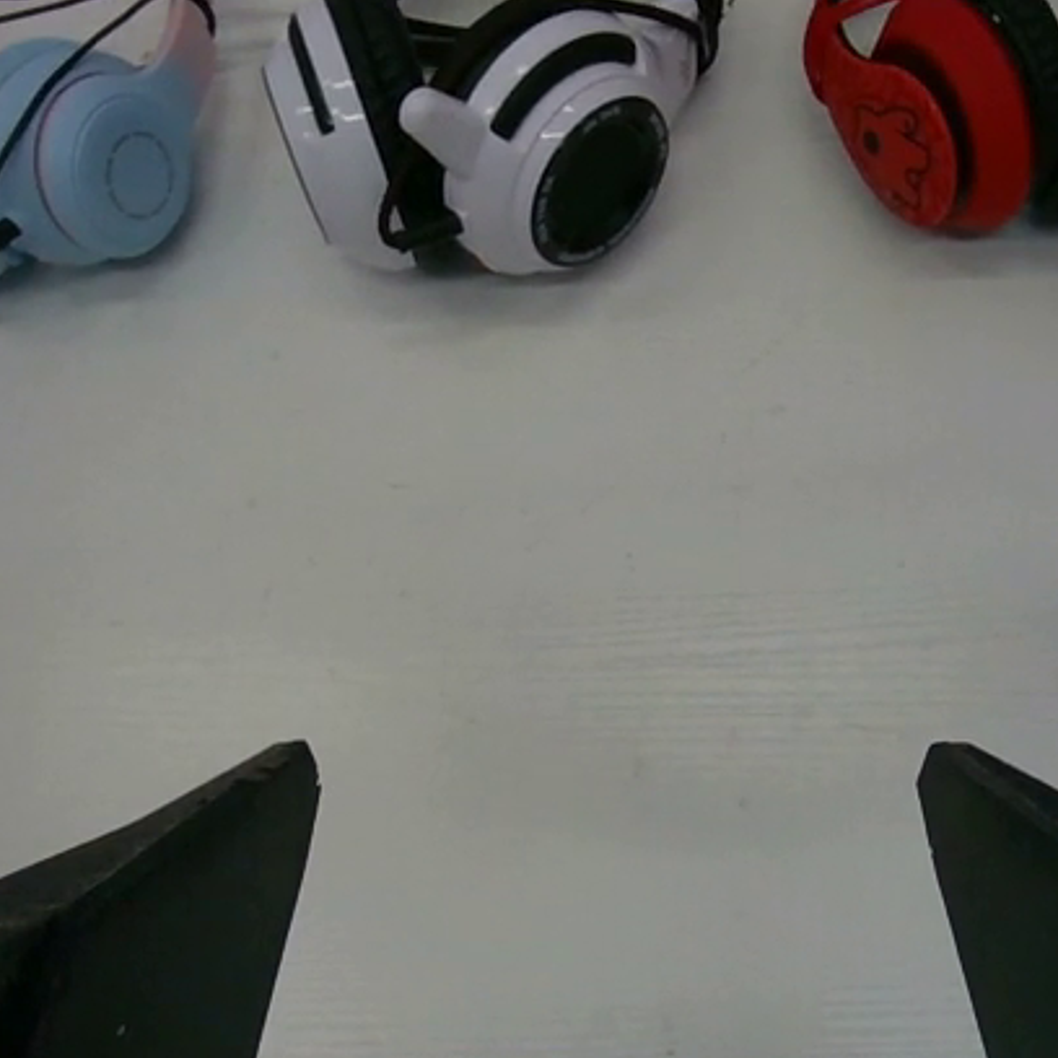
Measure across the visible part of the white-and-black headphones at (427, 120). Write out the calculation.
Physical size ~ 13.6 cm
Endpoints: (278, 120), (672, 120)
Size in the image = 672 - 278 = 394 px
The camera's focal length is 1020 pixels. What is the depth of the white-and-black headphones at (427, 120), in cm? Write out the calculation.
Distance = focal length * physical size / size in the image = 1020 * 13.6 / 394 = 35.2 cm
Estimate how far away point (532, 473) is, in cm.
39.5
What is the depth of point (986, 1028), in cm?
12.2
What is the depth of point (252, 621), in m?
0.392
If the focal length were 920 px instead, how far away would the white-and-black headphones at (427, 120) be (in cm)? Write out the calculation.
Distance = focal length * physical size / size in the image = 920 * 13.6 / 394 = 31.8 cm
